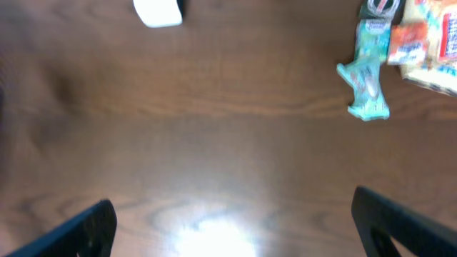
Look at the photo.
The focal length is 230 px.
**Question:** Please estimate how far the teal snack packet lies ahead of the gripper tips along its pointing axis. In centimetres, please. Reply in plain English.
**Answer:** Along where the gripper points, the separation between its tips and the teal snack packet is 34.2 centimeters.

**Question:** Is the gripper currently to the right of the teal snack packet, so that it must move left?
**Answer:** no

